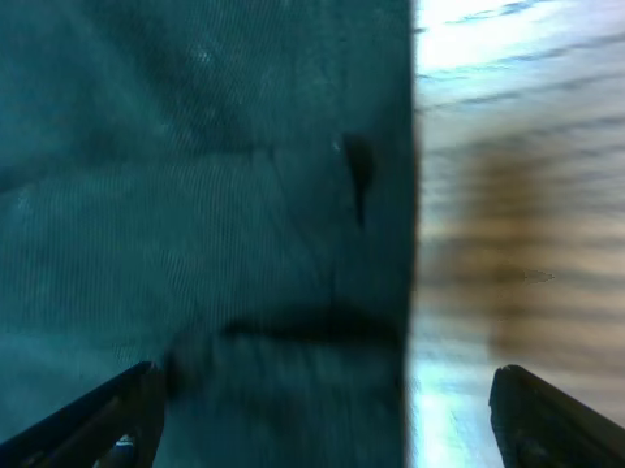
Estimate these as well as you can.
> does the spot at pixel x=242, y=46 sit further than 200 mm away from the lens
No.
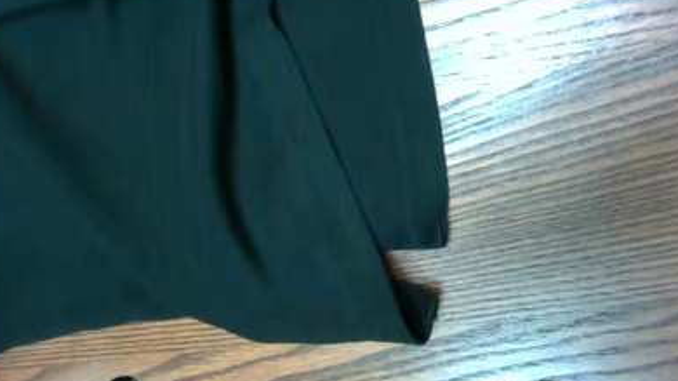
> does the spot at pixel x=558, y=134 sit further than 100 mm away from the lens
Yes.
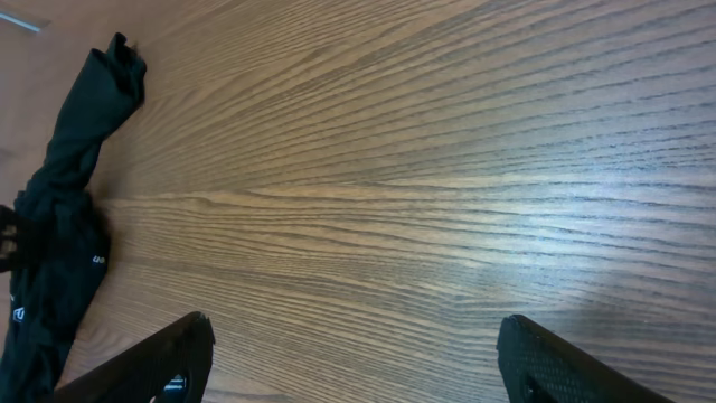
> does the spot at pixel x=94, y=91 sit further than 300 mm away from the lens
Yes.
